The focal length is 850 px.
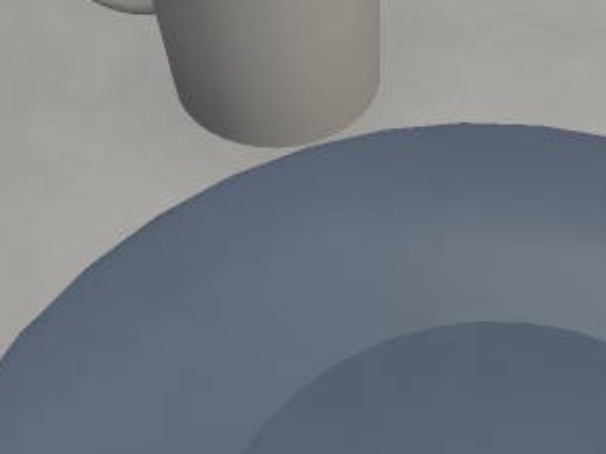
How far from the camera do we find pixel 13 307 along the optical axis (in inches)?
9.85

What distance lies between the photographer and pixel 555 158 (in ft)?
0.794

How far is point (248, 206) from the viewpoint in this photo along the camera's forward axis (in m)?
0.239

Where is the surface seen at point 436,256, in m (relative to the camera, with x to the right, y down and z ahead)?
(0.038, 0.008, 0.238)

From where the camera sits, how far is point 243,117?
0.896ft

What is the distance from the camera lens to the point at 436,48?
0.307 metres

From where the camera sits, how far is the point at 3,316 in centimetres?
24.9

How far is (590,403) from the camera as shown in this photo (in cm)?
21.2

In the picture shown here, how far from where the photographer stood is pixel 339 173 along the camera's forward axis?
0.244 metres
